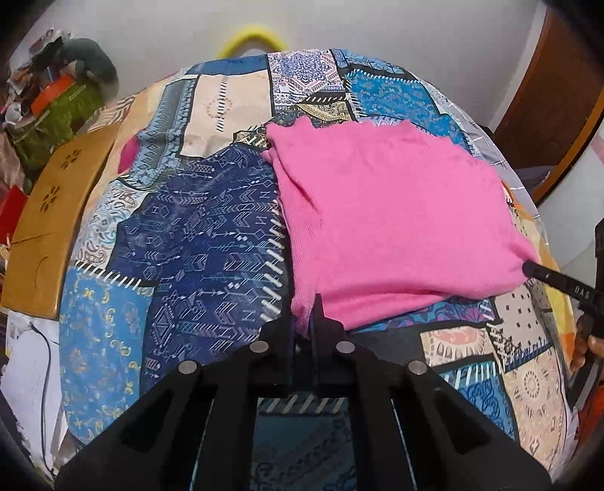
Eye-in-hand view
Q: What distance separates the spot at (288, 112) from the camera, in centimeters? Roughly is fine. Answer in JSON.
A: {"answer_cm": 36}
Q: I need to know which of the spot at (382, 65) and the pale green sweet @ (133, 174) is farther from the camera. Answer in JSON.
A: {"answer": null}
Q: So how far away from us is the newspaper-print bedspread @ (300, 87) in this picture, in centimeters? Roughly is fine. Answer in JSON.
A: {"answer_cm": null}
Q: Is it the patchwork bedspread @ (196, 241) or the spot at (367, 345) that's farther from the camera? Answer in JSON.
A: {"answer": "patchwork bedspread @ (196, 241)"}
